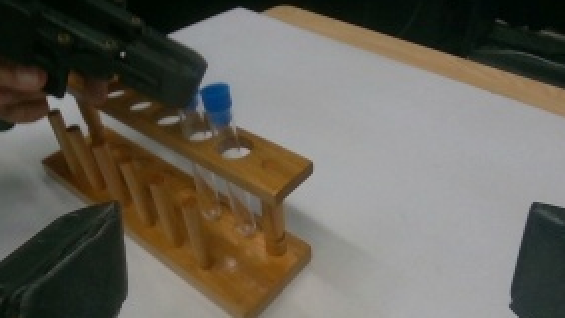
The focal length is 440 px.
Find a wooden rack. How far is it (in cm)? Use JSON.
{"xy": [236, 267], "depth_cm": 27.9}
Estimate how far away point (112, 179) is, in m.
0.305
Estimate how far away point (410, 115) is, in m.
0.429
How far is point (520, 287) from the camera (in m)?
0.089
